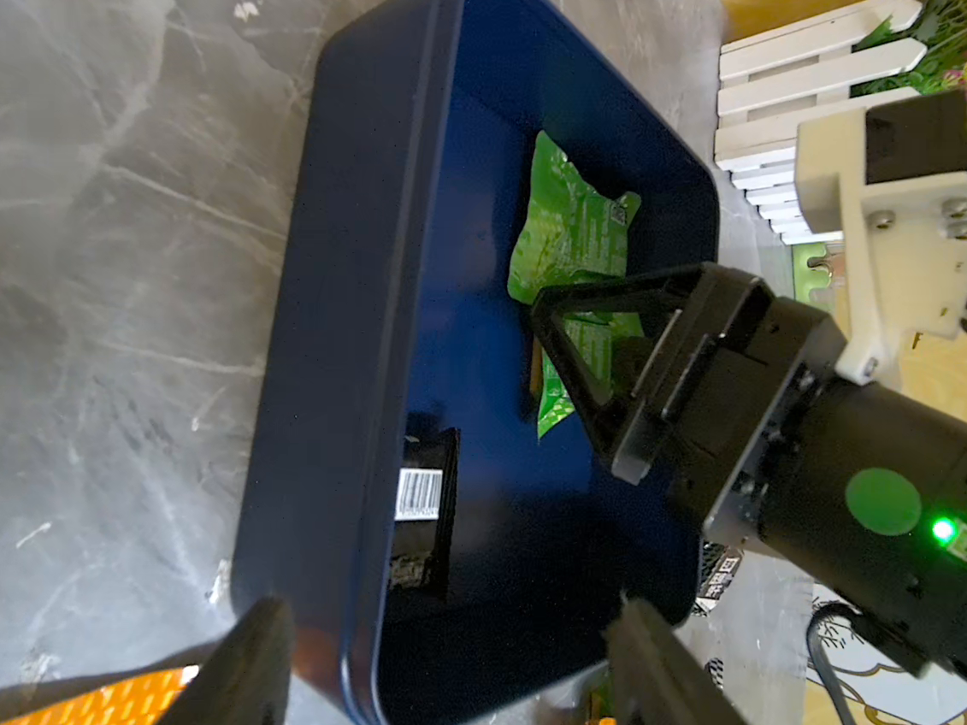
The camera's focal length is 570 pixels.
Euclidean distance to the barcode @ <421, 513> from fingertips: 0.10 m.
